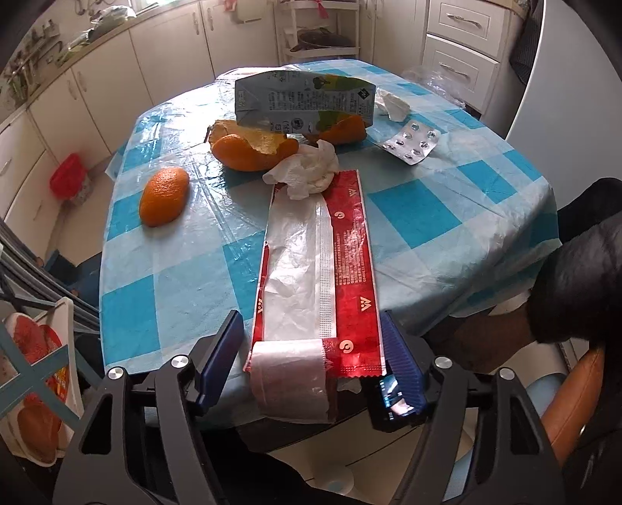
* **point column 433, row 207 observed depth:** 16.7 cm
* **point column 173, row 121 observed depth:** 27.9 cm
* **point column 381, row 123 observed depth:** 24.1 cm
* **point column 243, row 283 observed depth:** 13.9 cm
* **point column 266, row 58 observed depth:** 97.6 cm
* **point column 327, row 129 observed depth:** 19.4 cm
